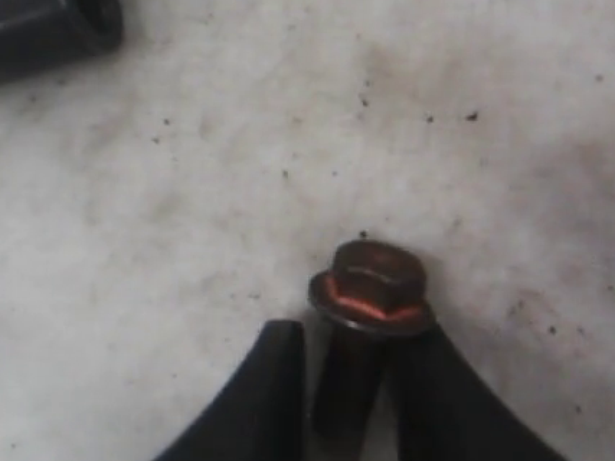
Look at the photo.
**Question:** is the camera less than 7 cm away from the bolt at pixel column 369, row 284
Yes or no?
**Answer:** no

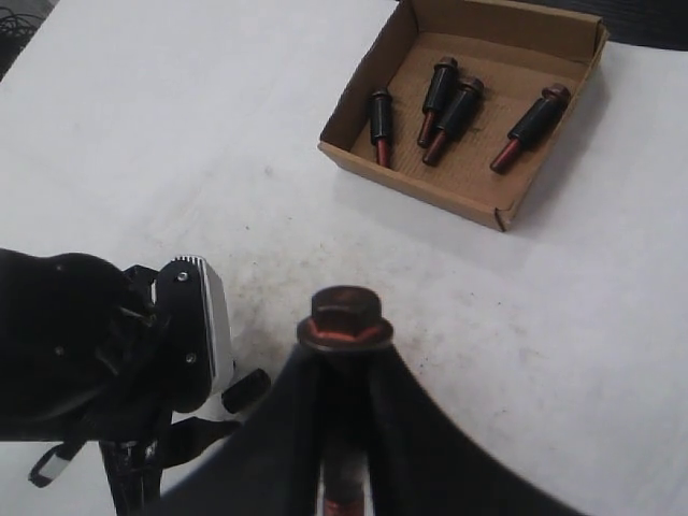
**Question:** is the camera less than 20 cm away from the cardboard box at pixel column 421, row 183
Yes or no?
**Answer:** no

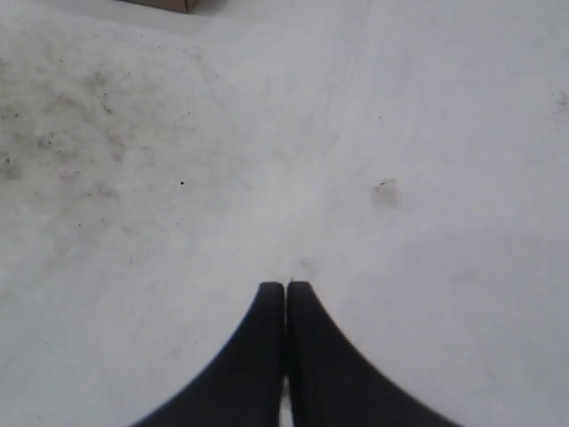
**Question:** is the camera less than 50 cm away from the point at column 52, row 245
Yes or no?
**Answer:** yes

